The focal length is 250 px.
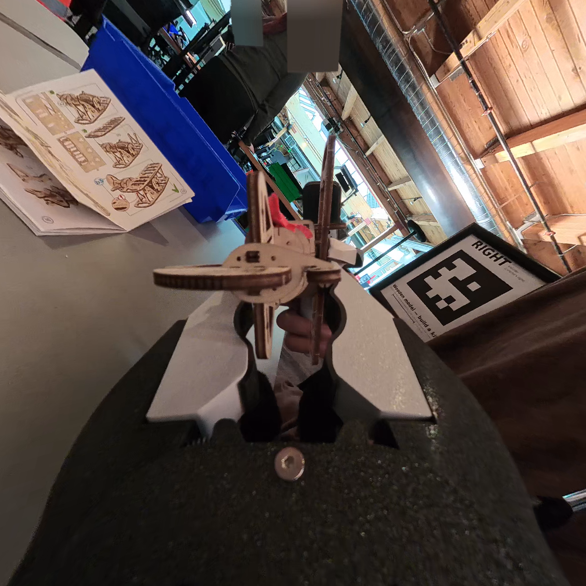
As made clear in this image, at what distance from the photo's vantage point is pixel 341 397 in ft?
0.23

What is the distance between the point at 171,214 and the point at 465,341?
0.45m

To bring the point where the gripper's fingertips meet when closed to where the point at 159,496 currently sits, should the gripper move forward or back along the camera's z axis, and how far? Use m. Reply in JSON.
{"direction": "back", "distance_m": 0.108}

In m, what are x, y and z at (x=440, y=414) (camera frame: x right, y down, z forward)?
(0.038, 0.031, 0.063)

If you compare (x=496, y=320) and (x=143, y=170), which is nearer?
(x=143, y=170)

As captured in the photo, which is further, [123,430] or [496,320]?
[496,320]

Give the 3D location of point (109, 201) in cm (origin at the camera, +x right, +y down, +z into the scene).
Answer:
(-19.6, -9.8, 26.2)

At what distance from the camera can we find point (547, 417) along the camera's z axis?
19.1cm

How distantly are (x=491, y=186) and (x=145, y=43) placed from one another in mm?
4481

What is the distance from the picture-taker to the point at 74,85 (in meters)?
0.26

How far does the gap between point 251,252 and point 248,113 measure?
5.537 ft

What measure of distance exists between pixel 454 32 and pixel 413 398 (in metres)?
4.58

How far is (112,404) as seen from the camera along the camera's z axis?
2.54 inches

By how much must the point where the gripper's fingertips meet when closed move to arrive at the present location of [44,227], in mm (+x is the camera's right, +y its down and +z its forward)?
(-185, -34, 30)

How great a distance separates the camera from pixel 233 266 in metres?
0.08

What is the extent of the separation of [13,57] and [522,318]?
674 mm

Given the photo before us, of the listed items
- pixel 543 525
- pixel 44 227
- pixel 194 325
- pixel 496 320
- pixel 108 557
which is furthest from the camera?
pixel 496 320

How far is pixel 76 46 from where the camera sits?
48.3 cm

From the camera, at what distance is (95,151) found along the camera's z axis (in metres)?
0.26

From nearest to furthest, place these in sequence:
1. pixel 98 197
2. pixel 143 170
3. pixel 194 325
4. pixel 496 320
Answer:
pixel 194 325 < pixel 98 197 < pixel 143 170 < pixel 496 320

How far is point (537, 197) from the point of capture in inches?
132.41

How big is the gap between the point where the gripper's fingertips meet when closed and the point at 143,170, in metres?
0.25

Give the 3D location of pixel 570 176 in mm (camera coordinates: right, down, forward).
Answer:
(3228, -1358, 2859)

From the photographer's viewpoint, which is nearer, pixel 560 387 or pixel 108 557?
pixel 108 557

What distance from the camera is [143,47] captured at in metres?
2.11

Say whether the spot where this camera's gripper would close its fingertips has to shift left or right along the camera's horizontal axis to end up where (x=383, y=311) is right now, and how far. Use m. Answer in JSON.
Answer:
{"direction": "right", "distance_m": 0.036}

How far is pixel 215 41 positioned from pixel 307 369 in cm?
298.7
